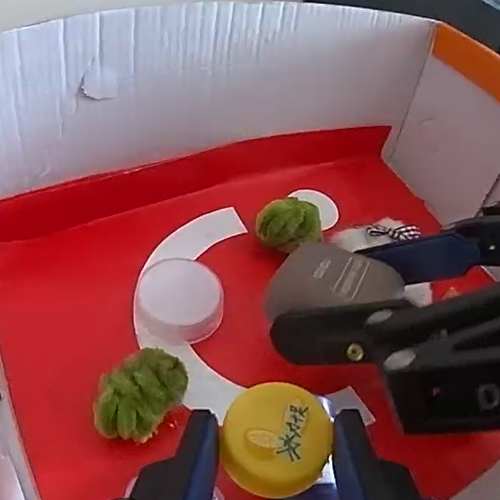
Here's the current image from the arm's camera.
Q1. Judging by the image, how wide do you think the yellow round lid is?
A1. My estimate is 2.7 cm.

